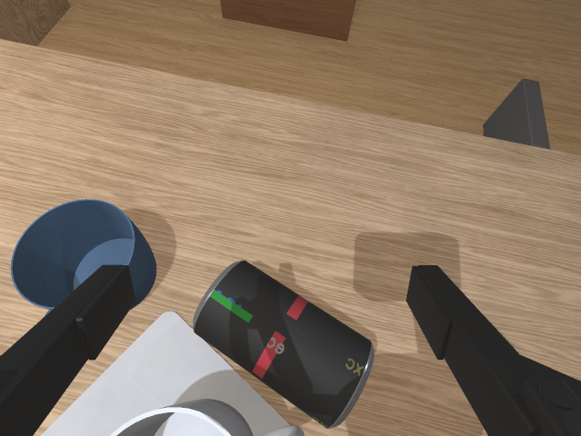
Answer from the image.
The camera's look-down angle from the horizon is 64 deg.
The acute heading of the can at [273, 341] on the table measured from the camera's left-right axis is 32 deg.
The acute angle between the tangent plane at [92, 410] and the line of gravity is 90 deg.
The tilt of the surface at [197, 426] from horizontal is 0 deg.
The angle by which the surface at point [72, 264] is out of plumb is 11 deg.
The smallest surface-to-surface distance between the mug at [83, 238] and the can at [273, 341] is 0.05 m.
